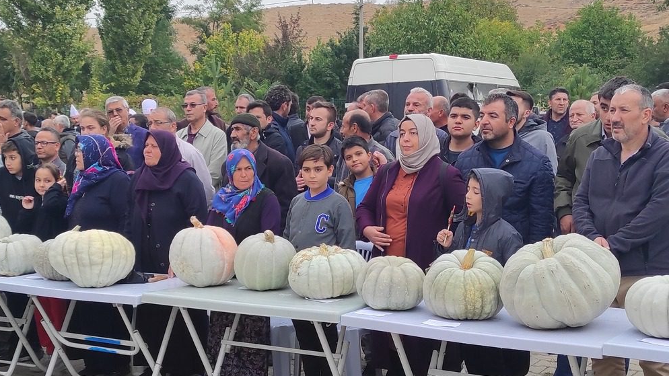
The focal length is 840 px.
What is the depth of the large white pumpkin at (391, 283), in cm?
452.0
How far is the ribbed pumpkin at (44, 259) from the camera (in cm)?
579.7
